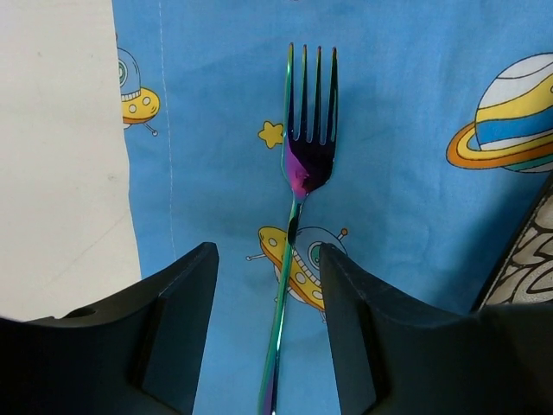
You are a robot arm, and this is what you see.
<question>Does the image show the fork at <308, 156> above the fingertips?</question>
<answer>Yes.</answer>
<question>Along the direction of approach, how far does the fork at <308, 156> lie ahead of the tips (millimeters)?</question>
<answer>28mm ahead.</answer>
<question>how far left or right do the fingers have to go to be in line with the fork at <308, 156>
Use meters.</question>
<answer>0.018m right, approximately.</answer>
